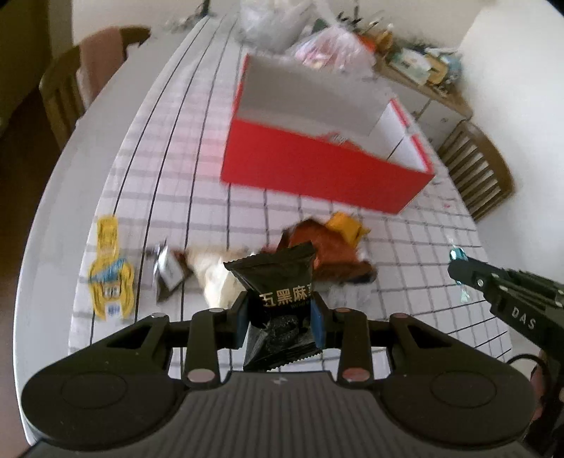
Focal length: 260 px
How far away from the viewer does the yellow wrapper located at (347, 225) sit?
A. 0.332 m
B. 0.036 m
C. 0.158 m
D. 0.075 m
-> A
i need the depth for the pale bag located at (215, 278)
A. 0.123 m
B. 0.419 m
C. 0.772 m
D. 0.227 m
-> D
What is the depth value of the yellow packet located at (109, 275)?
A. 0.113 m
B. 0.891 m
C. 0.448 m
D. 0.225 m
-> D
delta depth the crumpled brown foil bag located at (327, 254) vs the small dark packet located at (167, 271)?
A. 0.021 m
B. 0.012 m
C. 0.036 m
-> C
Which is at a greater distance from the camera, the black packet located at (278, 278) or pixel (458, 298)?
A. the black packet located at (278, 278)
B. pixel (458, 298)
-> B
How far is pixel (229, 179) beyond pixel (232, 288) as seen from the camera?
A. 0.104 m
B. 0.041 m
C. 0.025 m
D. 0.065 m
-> A
What's the distance to pixel (140, 238) from the camera position?
A. 0.266 m
B. 1.120 m
C. 0.546 m
-> A
which one closer to camera, pixel (336, 274) or pixel (417, 123)?
A. pixel (336, 274)
B. pixel (417, 123)
-> A
